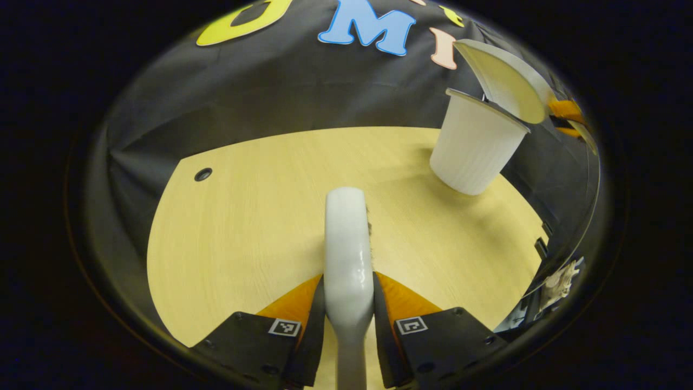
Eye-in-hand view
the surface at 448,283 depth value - 23.8 cm
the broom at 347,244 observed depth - 12.1 cm
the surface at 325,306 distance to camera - 9.6 cm
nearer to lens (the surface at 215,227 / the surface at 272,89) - the surface at 215,227
